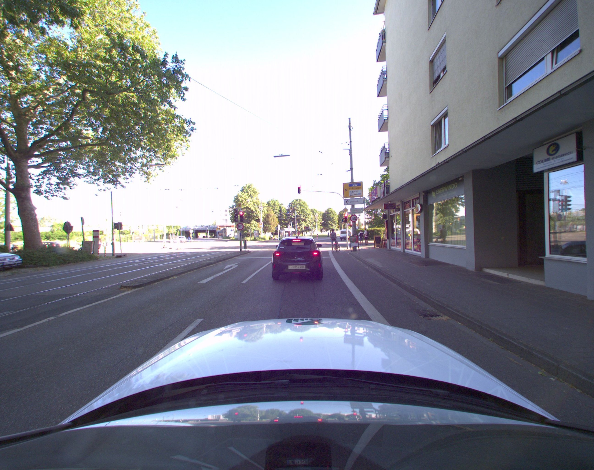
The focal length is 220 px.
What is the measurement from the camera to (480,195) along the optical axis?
23.0ft

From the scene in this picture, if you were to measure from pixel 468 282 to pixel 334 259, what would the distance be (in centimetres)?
735

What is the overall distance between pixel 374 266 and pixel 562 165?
5764 mm

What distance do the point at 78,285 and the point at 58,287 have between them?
1.49 ft

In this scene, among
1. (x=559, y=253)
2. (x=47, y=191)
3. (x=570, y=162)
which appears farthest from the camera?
(x=47, y=191)

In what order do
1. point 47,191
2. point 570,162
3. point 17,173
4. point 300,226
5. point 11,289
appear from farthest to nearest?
point 300,226
point 47,191
point 17,173
point 11,289
point 570,162

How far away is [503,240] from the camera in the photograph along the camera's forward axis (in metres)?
6.96

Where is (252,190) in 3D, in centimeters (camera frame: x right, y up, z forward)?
(-1301, 1133, 5908)

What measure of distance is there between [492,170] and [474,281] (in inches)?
146

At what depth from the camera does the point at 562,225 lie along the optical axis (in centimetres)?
462

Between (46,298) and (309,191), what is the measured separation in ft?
58.8

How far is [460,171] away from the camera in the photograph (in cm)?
722

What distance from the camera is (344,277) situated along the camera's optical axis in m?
7.63

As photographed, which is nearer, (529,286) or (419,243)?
(529,286)

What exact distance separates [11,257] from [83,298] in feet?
38.9

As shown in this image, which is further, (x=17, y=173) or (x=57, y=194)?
(x=57, y=194)

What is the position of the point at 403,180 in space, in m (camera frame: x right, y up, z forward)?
(6.03, 3.07, 13.11)

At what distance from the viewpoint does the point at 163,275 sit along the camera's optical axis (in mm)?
7949

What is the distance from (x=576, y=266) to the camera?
4318 millimetres

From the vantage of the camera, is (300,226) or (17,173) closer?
(17,173)

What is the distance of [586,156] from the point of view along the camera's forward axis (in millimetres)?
3965

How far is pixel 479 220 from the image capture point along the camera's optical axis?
7.02 meters

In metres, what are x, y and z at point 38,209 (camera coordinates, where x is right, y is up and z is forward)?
(-17.80, 1.63, 15.07)
